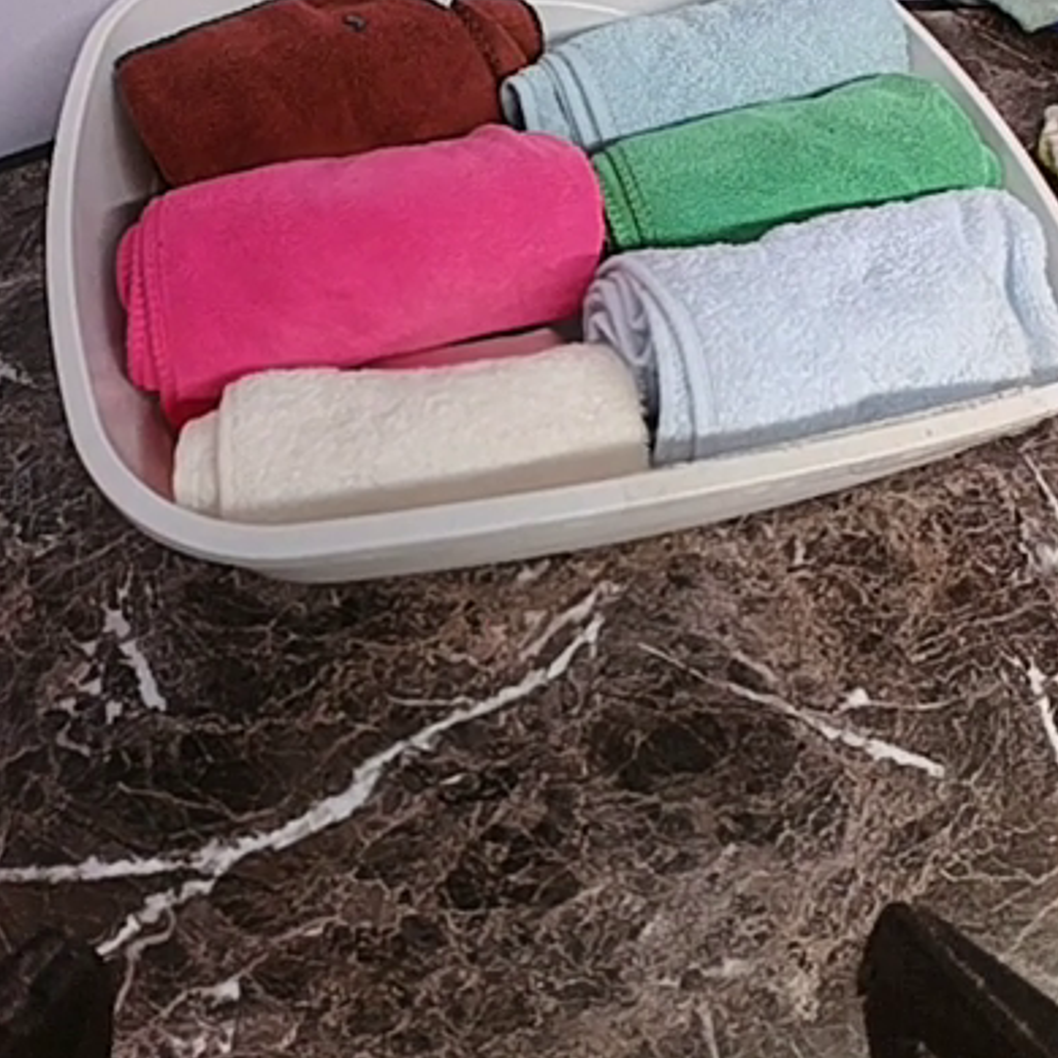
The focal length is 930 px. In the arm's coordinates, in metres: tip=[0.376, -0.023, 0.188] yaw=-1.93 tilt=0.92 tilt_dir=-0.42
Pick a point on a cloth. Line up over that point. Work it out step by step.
Cloth: at (899, 310)
Going straight down, the gripper lands at: (439, 971)
Offset right in the image ~ 0.138 m
Offset up in the image ~ 0.179 m
Image right, in the arm's axes = (cos(yaw), sin(yaw)) = (cos(-1.93), sin(-1.93)) = (-0.352, -0.936)
Image up, in the arm's axes = (-sin(yaw), cos(yaw)) = (0.936, -0.352)
Move = offset right * image right + offset up * image up = 0.138 * (-0.352, -0.936) + 0.179 * (0.936, -0.352) = (0.119, -0.192) m
Target = tip + move = (0.376, -0.023) + (0.119, -0.192) = (0.495, -0.215) m
Length of the move = sqrt(0.119**2 + (-0.192)**2) = 0.226 m
Lined up to begin with (within 0.02 m)? 0.226 >= 0.02, so no
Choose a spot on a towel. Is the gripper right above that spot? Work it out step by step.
Towel: at (348, 66)
Going straight down, the gripper lands at: (439, 971)
Offset right in the image ~ -0.039 m
Offset up in the image ~ 0.295 m
Image right, in the arm's axes = (cos(yaw), sin(yaw)) = (cos(-1.93), sin(-1.93)) = (-0.352, -0.936)
Image up, in the arm's axes = (-sin(yaw), cos(yaw)) = (0.936, -0.352)
Move = offset right * image right + offset up * image up = -0.039 * (-0.352, -0.936) + 0.295 * (0.936, -0.352) = (0.290, -0.067) m
Target = tip + move = (0.376, -0.023) + (0.290, -0.067) = (0.666, -0.090) m
Length of the move = sqrt(0.290**2 + (-0.067)**2) = 0.298 m
Lined up (within 0.02 m)? 0.298 >= 0.02, so no
